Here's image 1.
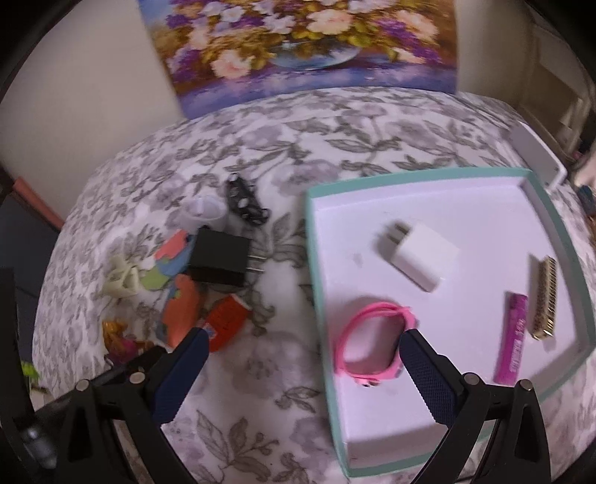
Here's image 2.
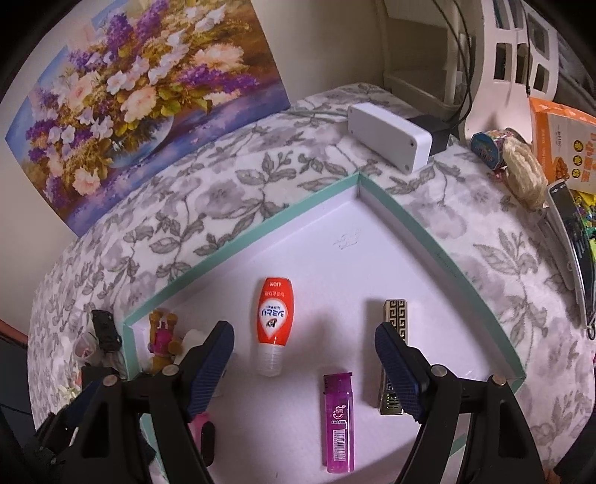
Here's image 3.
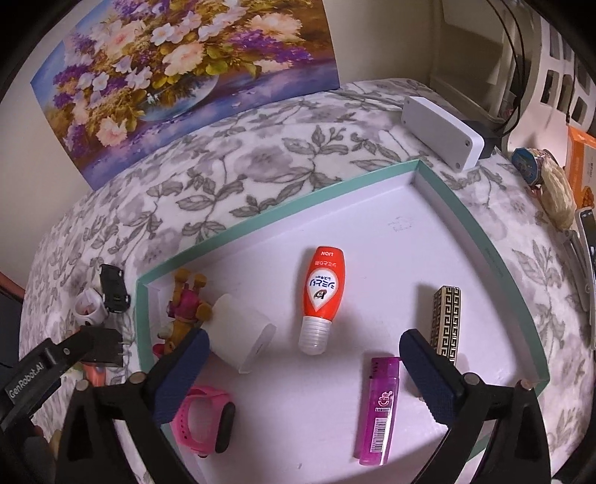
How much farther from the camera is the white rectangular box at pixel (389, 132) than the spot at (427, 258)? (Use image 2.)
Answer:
0.04 m, approximately.
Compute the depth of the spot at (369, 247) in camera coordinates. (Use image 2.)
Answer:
I'd say 0.20 m.
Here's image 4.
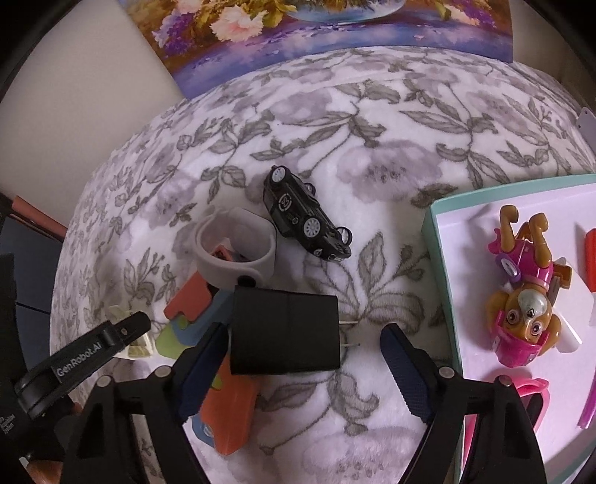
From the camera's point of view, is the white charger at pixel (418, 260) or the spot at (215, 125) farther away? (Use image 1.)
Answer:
The more distant is the spot at (215, 125).
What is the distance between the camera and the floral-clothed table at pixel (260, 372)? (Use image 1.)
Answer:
0.17 m.
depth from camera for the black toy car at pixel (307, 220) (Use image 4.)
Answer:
Estimated at 0.12 m.
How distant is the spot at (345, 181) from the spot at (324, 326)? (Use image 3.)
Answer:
Roughly 0.12 m in a straight line.
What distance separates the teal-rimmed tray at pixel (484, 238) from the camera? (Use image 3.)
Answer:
That's 0.14 m.
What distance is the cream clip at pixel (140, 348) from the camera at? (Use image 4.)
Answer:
That's 0.15 m.
